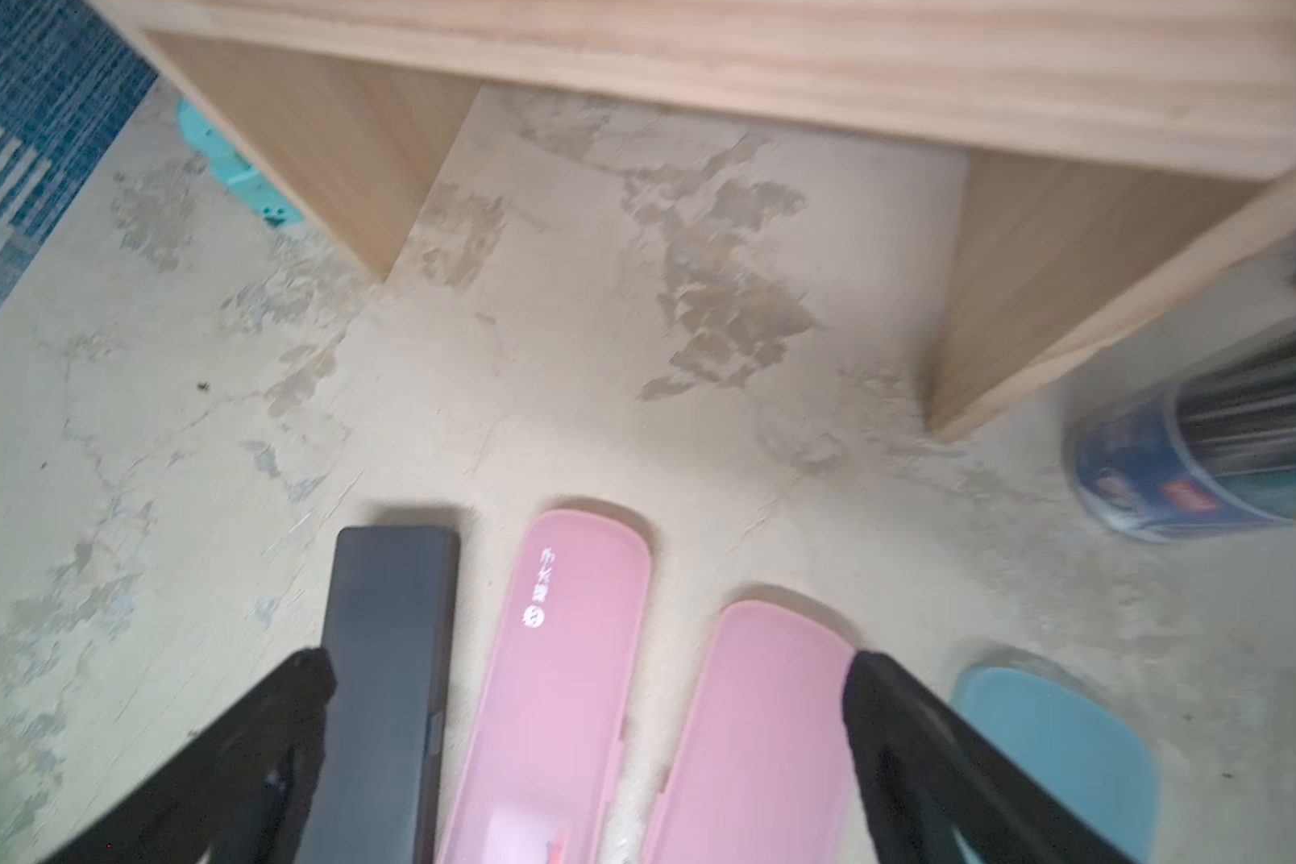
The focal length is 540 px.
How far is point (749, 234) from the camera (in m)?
0.38
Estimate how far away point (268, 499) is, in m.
0.37
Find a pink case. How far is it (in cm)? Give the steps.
Location: (545, 747)
Endpoints: (485, 682), (622, 718)
Span in pixels = √((622 − 485)² + (718 − 682)²) = 142 px
True span ≈ 7.4 cm
Depth = focal length × true span ÷ span in pixels = 540 × 7.4 ÷ 142 = 28.1 cm
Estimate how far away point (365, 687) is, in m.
0.29
